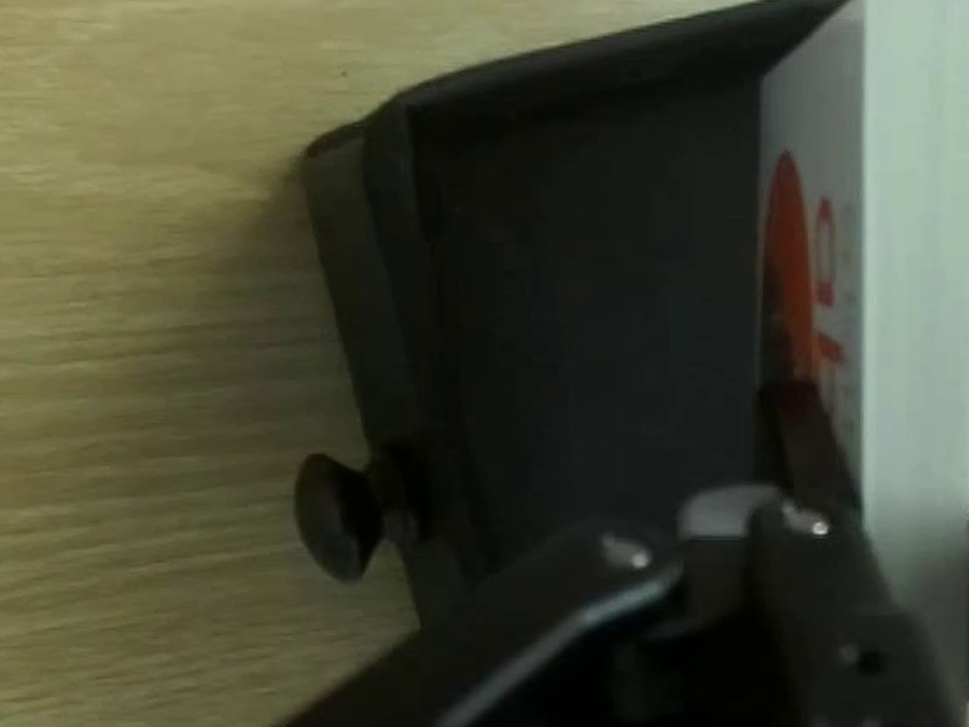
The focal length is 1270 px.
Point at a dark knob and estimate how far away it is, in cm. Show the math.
Location: (338, 508)
Endpoints: (339, 461), (339, 579)
Apparent size = 579 − 461 = 118 px
Physical size ≈ 2.2 cm
Distance from the camera = focal length × physical size / apparent size = 1270 × 2.2 / 118 = 23.7 cm
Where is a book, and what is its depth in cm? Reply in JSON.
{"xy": [876, 92], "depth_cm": 13.0}
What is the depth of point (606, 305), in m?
0.28
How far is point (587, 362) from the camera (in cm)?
27.6
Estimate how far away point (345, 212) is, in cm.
22.3
